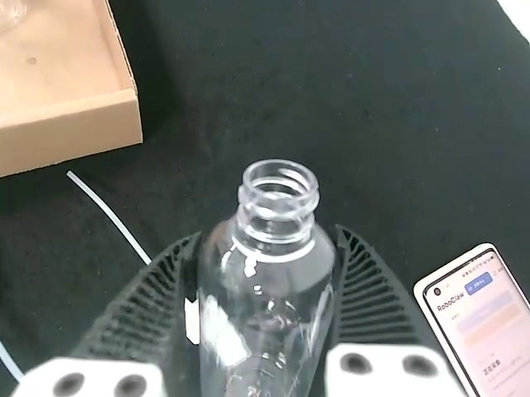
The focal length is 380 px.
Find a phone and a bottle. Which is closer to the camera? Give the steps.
Phone: pixel (474, 303), depth ≈ 24.7 cm
Bottle: pixel (267, 260), depth ≈ 10.6 cm
Compare the depths: 10.6 < 24.7
Closer: bottle
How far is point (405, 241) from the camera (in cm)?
25.5
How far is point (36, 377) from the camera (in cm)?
7.4
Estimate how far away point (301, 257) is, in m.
0.108
